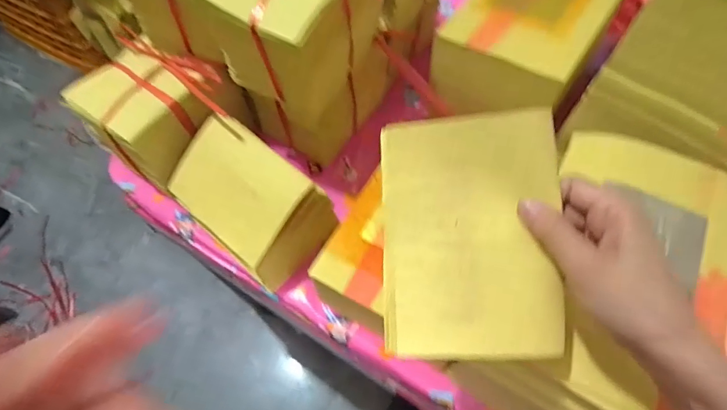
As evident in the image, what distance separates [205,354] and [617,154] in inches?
44.21

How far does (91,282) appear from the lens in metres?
1.294

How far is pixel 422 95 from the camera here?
0.562m

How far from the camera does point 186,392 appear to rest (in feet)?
3.682

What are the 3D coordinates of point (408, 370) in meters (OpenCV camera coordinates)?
(0.050, 0.183, 0.468)

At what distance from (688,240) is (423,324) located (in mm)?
241

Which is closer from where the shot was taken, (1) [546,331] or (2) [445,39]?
(1) [546,331]

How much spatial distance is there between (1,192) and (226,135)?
1.493m

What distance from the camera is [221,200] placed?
19.47 inches

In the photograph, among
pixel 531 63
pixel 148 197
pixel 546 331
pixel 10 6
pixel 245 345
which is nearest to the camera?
pixel 546 331

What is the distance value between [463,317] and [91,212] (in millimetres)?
1481

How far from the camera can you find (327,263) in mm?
441

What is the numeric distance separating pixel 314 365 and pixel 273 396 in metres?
0.133

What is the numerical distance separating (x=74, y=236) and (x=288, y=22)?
1340 mm

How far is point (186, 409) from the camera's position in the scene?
1.104 m

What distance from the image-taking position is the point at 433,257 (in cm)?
29.7

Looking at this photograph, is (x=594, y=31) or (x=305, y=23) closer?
(x=305, y=23)

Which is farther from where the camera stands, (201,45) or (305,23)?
(201,45)

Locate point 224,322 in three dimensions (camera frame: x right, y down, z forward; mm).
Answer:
(-397, 334, 1210)

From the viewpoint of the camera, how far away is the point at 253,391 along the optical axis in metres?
1.144

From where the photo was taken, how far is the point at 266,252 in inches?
18.28

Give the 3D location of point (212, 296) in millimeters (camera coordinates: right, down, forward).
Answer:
(-438, 264, 1231)

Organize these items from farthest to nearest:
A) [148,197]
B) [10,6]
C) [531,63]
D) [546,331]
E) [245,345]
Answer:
[10,6] > [245,345] > [148,197] > [531,63] > [546,331]
